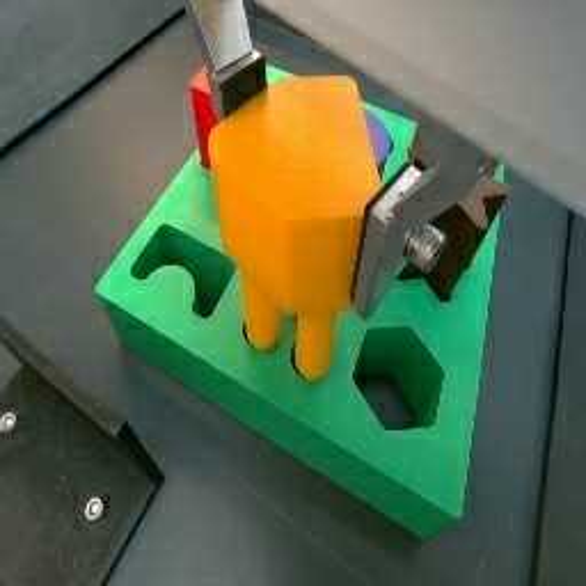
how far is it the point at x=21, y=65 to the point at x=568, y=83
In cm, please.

46 cm.

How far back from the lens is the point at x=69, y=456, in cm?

22 cm.

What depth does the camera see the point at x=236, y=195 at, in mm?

132 mm.

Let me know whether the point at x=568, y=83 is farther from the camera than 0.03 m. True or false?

True.

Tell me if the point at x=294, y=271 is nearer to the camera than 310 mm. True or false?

True.

